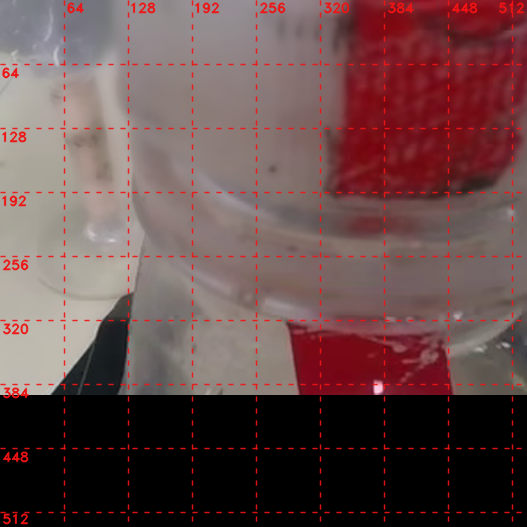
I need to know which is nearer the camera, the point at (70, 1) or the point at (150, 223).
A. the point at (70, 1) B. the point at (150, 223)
B
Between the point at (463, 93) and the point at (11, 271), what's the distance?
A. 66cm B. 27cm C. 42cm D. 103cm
B
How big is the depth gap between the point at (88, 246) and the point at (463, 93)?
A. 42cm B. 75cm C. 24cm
C
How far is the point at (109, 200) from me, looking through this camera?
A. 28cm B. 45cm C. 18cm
A
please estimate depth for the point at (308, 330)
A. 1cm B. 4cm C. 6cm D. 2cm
C
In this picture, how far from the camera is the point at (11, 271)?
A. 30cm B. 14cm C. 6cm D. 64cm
A
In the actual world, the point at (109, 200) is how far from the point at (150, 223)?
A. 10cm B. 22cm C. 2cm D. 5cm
B
